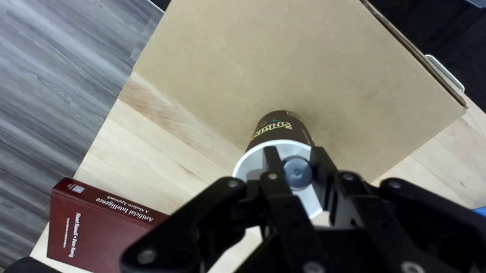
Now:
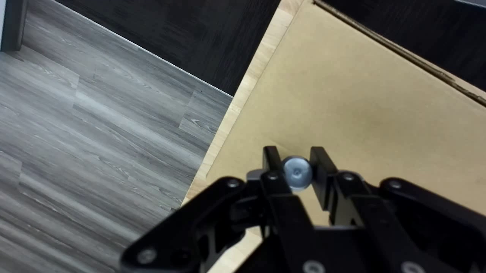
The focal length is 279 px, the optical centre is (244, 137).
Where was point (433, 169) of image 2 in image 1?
[333, 82]
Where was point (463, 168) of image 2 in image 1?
[357, 83]
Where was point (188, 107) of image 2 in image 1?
[142, 35]
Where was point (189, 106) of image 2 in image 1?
[143, 35]
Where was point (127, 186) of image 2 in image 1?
[69, 113]
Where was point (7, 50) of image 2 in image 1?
out of view
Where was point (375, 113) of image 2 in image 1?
[293, 21]
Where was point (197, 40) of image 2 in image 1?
out of view
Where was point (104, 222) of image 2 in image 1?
[41, 147]
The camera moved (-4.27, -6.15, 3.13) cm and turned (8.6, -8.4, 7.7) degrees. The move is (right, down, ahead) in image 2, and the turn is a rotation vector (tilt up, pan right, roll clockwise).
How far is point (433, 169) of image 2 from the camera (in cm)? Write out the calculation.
Match in image 1: (333, 82)
Lens distortion: small
Without the rotation = (333, 82) rotated by (-8.6, 8.4, -7.7) degrees = (372, 108)
Shift in x = 372 - 433 = -61 px
Pixels from centre = 372 - 244 = 128 px
Depth = (focal length * move right - pixels from centre * move ahead) / shift = (279 * (-4.27) - 128 * 3.13) / (-61) = (-1191.33 - 400.64) / (-61) = -1591.97 / (-61) = 26.1 cm
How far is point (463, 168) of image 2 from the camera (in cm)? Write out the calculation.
Match in image 1: (357, 83)
Lens distortion: small
Without the rotation = (357, 83) rotated by (-8.6, 8.4, -7.7) degrees = (399, 105)
Shift in x = 399 - 463 = -64 px
Pixels from centre = 399 - 244 = 155 px
Depth = (focal length * move right - pixels from centre * move ahead) / shift = (279 * (-4.27) - 155 * 3.13) / (-64) = (-1191.33 - 485.15) / (-64) = -1676.48 / (-64) = 26.2 cm
